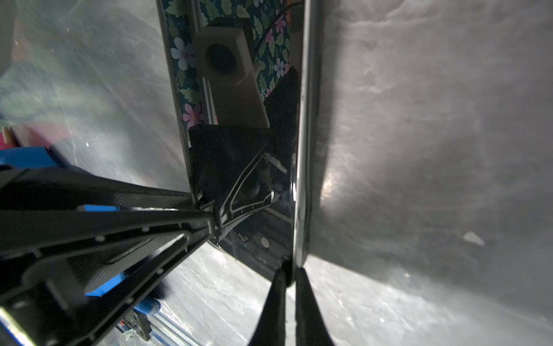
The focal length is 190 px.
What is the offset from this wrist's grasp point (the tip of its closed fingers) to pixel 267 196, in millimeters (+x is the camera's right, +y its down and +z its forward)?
(-10, -36, 8)

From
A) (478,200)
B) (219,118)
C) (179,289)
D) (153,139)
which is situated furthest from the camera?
(179,289)

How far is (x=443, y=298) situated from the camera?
81 millimetres

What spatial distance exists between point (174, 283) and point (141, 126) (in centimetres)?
16.4

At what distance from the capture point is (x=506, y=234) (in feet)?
0.21

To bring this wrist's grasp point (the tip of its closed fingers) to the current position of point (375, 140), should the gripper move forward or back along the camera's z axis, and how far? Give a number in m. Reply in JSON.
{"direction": "back", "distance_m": 0.021}

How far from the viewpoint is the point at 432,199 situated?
0.07 m

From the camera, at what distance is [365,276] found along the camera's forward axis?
95 mm

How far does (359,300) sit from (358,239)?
36mm

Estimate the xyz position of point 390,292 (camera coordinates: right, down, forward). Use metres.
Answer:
(0.048, 0.055, 0.092)

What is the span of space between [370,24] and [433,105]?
3.1 centimetres

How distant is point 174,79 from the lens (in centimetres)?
9.5

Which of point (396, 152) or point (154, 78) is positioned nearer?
point (396, 152)

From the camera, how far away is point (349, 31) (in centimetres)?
6.5

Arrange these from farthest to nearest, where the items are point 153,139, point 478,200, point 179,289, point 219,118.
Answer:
point 179,289
point 153,139
point 219,118
point 478,200

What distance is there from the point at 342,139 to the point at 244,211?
6.8 centimetres

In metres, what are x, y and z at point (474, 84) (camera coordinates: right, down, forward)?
(0.054, -0.023, 0.056)

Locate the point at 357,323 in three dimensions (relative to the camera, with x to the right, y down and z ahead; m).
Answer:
(0.038, 0.081, 0.108)

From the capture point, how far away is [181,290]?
0.21 meters

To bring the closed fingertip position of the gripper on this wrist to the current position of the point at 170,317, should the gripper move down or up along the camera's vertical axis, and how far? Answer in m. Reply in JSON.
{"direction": "down", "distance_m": 0.136}

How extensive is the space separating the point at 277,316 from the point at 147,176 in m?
0.15

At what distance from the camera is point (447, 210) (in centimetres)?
7.0

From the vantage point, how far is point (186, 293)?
8.06 inches

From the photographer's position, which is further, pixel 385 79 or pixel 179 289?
pixel 179 289

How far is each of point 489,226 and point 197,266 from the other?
195 mm

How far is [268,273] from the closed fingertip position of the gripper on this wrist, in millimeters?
35
